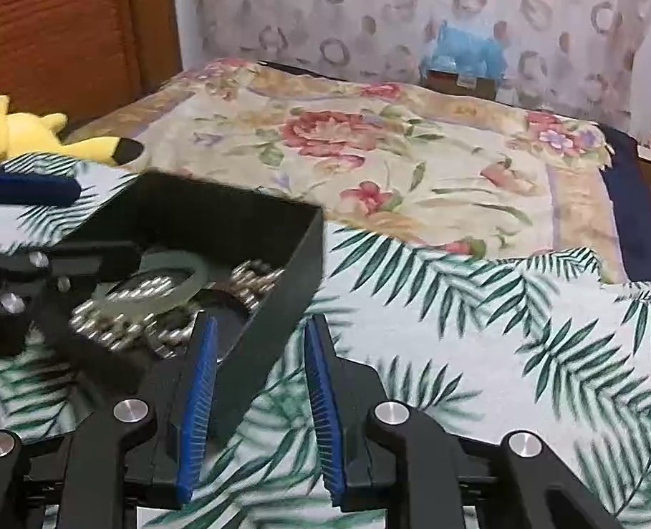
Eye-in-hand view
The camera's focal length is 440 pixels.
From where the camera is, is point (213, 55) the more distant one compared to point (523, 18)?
yep
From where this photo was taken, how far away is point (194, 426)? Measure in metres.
The depth is 0.08 m.
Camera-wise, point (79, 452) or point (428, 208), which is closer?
Should be point (79, 452).
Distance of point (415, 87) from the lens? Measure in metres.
1.30 m.
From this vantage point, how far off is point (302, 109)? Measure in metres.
Point (302, 109) sits about 1.20 m away.
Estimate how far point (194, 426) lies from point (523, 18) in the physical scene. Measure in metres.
I'd say 2.04 m.
